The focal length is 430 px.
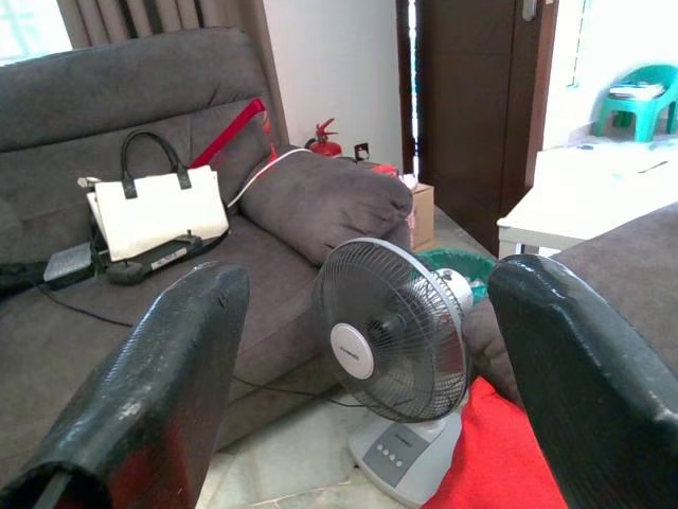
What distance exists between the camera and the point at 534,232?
1136 mm

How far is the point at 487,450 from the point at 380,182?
1.996 feet

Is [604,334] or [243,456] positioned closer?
[604,334]

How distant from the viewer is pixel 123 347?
0.064 metres

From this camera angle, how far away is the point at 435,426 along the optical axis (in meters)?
0.958

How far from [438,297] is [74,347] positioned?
639 millimetres

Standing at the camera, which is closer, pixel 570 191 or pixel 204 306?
pixel 204 306

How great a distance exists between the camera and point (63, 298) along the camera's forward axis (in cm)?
86.0

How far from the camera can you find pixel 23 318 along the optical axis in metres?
0.832

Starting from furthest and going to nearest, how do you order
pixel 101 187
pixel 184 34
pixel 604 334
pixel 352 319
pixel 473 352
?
pixel 184 34, pixel 101 187, pixel 352 319, pixel 473 352, pixel 604 334

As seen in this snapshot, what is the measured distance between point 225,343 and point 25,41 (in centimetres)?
169.5

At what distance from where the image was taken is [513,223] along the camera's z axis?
1.183m

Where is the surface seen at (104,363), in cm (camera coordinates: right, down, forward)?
(-3.4, 1.6, 6.2)

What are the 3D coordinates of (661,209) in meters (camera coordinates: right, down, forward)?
(0.560, -0.076, 0.746)

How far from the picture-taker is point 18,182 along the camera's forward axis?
1.010 metres

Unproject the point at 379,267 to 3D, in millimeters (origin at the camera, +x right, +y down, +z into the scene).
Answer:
(63, 24, 699)

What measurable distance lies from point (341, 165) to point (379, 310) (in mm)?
466

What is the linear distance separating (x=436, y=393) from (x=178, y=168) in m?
0.815

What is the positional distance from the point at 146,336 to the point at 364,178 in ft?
3.016

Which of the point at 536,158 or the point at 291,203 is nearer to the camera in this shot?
the point at 291,203

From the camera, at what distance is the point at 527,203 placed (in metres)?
1.284

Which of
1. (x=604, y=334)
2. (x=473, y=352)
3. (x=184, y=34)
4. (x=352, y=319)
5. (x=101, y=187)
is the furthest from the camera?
(x=184, y=34)

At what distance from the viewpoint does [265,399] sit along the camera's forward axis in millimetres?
941
